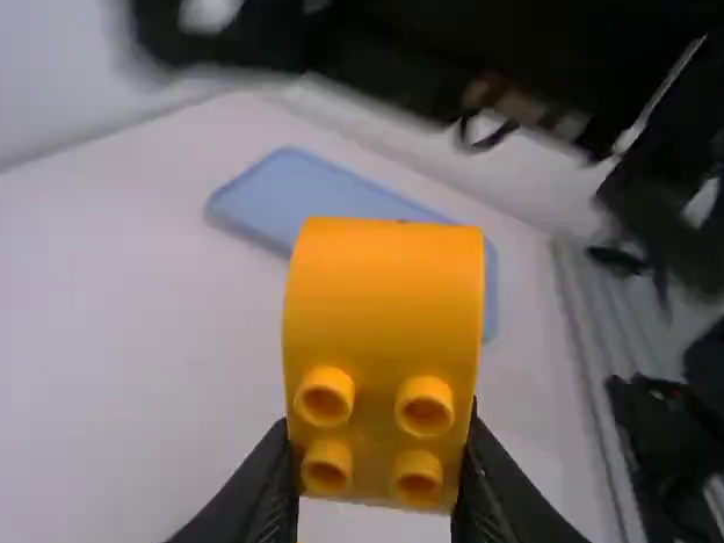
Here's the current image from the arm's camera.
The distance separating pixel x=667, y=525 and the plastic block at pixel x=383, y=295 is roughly 447mm.
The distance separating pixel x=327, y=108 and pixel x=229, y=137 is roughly 236mm.
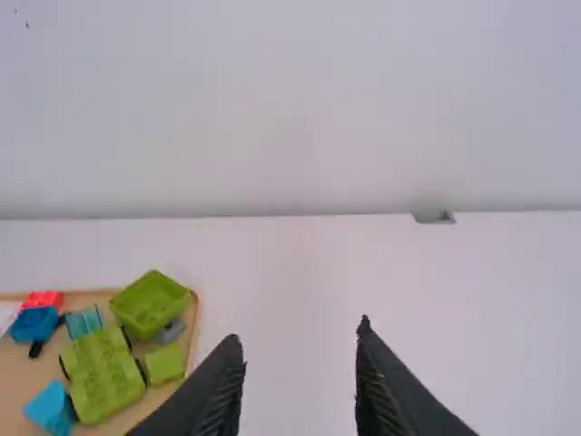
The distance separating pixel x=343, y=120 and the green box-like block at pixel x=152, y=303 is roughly 361mm.
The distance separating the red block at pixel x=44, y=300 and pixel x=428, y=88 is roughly 569mm.
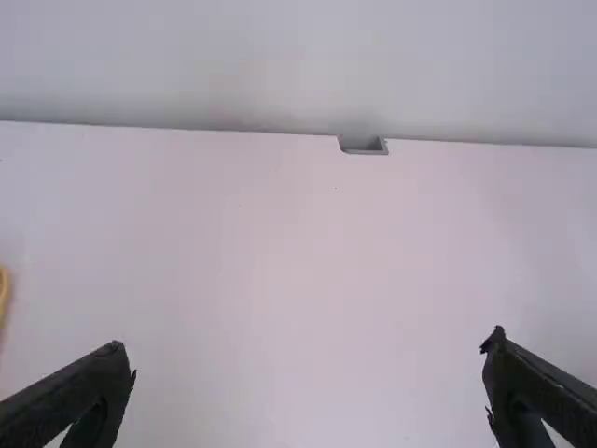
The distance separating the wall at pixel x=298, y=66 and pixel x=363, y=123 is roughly 127mm.
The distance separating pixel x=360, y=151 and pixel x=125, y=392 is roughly 420mm.
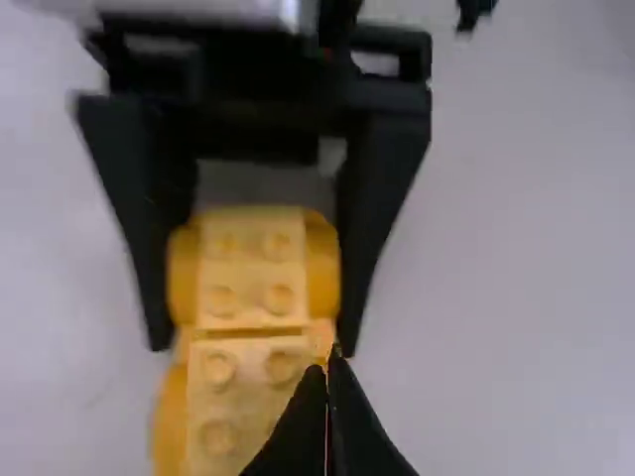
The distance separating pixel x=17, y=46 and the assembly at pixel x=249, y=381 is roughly 225mm.
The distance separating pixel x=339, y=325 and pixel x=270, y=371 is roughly 31mm.
